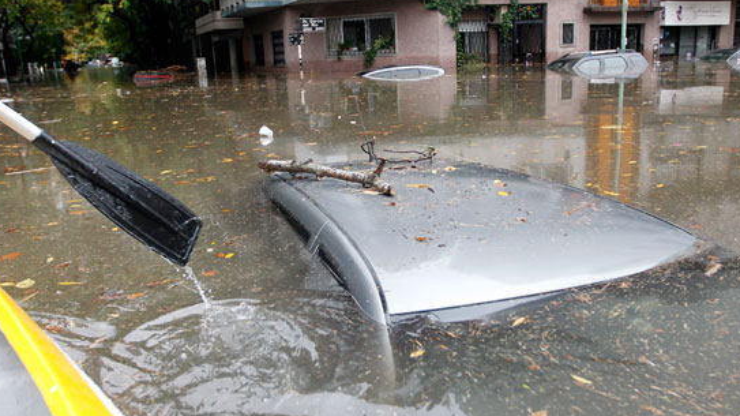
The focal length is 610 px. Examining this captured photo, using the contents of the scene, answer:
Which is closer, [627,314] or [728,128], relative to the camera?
[627,314]

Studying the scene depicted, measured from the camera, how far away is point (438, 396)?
246 cm

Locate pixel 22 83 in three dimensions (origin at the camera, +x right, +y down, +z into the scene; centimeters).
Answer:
(-1785, -641, 3274)

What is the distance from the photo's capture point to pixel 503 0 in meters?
25.5

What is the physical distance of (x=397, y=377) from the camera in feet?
8.54

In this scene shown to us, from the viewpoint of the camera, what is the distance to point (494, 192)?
3.85 m

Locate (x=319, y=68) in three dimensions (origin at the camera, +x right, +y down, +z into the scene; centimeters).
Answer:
(-221, -616, 2728)

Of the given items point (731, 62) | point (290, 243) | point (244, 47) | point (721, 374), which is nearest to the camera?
point (721, 374)

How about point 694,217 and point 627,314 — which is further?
point 694,217

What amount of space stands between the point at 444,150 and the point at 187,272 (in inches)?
166

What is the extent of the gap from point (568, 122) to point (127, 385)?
26.3 feet

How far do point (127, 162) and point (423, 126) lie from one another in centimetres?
433

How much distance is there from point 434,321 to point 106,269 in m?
2.42

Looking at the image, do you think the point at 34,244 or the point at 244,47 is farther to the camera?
the point at 244,47

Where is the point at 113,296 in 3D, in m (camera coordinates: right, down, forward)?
(-1.50, 0.52, 3.73)

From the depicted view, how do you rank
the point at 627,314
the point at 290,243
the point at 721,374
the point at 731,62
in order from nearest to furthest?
the point at 721,374
the point at 627,314
the point at 290,243
the point at 731,62

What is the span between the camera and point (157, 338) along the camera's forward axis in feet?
10.3

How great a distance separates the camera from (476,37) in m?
26.3

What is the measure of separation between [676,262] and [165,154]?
6.57m

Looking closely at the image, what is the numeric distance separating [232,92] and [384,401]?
17454 millimetres

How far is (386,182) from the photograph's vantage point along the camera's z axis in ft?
13.7

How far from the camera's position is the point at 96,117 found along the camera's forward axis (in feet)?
43.0

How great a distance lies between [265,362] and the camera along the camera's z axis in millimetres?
2834
